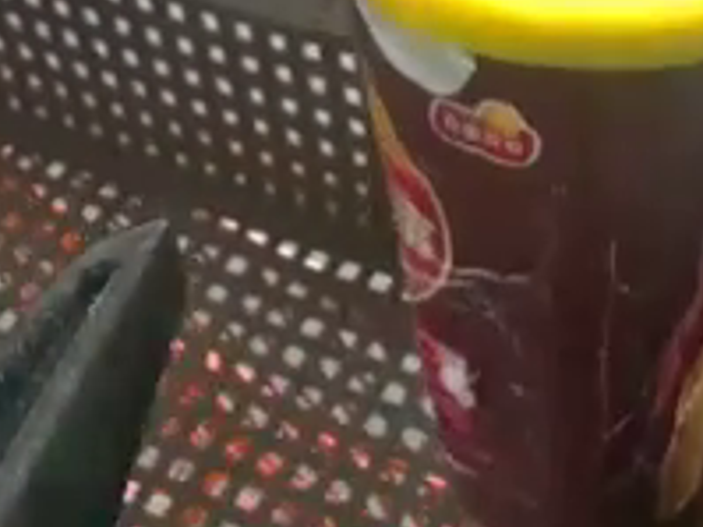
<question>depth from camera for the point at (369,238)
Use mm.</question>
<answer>358 mm.</answer>
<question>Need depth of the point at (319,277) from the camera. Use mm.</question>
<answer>367 mm.</answer>
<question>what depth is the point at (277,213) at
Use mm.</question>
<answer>370 mm.</answer>
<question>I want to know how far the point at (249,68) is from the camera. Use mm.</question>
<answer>341 mm.</answer>
